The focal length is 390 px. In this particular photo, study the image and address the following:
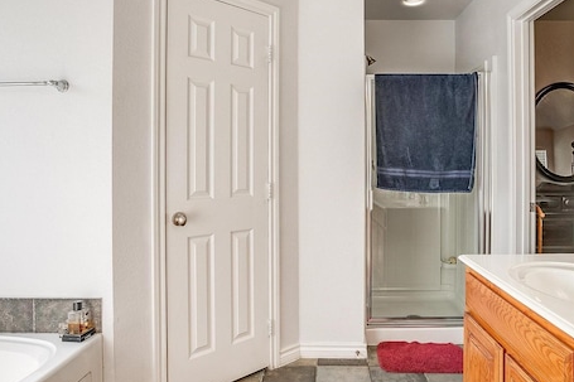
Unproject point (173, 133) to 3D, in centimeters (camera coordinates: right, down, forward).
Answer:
(-54, -28, 194)

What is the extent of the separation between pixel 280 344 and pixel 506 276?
1508 mm

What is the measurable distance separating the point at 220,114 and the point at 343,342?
1.54 metres

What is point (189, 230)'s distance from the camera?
6.59 feet

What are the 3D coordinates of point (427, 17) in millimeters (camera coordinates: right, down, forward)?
(1171, -1454, 3084)

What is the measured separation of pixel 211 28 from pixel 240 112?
45 centimetres

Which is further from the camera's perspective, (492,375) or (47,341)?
(47,341)

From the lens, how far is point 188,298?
6.67ft

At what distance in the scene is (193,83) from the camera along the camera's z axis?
1.99 m

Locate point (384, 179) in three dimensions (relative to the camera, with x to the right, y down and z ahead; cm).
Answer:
(63, -7, 244)

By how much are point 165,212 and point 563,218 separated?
2.65 meters

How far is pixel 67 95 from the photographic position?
176cm

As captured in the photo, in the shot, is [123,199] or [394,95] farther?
[394,95]

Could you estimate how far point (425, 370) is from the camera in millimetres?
2199

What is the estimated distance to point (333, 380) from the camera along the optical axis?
7.13 ft

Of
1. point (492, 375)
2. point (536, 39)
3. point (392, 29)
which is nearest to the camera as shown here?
point (492, 375)

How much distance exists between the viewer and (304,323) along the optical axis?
8.02 ft

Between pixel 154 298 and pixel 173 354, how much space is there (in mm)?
316

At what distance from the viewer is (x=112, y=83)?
5.73 ft

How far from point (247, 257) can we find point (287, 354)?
0.66m

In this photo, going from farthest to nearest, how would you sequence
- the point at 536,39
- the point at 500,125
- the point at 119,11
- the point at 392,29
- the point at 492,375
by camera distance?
the point at 392,29 > the point at 536,39 > the point at 500,125 > the point at 119,11 > the point at 492,375

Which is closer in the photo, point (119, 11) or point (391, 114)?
point (119, 11)

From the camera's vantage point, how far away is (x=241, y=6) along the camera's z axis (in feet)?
6.95
